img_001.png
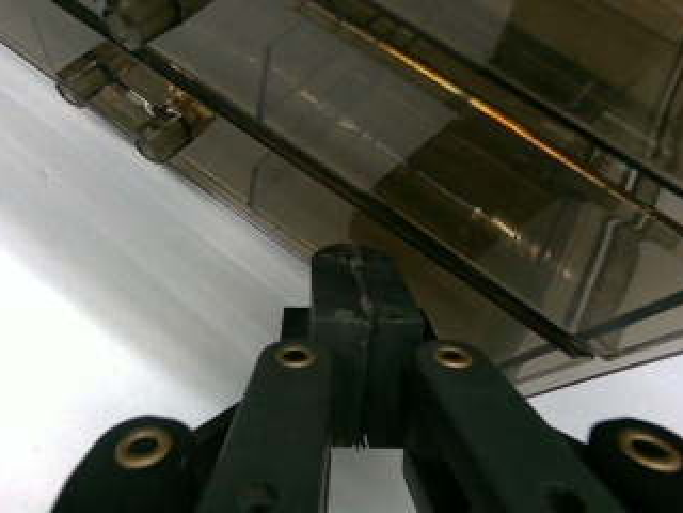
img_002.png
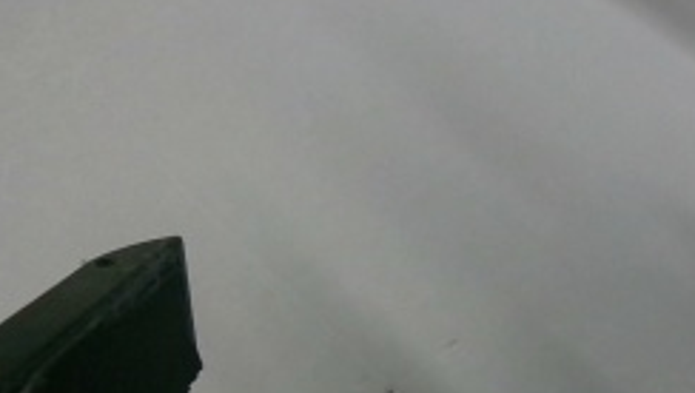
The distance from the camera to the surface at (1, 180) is 17.7 cm.
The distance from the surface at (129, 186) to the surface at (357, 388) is 8.0 cm.
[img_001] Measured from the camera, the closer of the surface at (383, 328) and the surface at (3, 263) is the surface at (383, 328).
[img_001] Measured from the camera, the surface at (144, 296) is 11.1 cm away.
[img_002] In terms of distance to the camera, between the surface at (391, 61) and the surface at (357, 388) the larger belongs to the surface at (391, 61).
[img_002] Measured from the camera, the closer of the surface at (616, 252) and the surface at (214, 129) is the surface at (616, 252).
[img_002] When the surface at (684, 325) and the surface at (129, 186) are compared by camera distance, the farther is the surface at (129, 186).
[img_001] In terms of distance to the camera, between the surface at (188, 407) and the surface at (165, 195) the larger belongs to the surface at (165, 195).
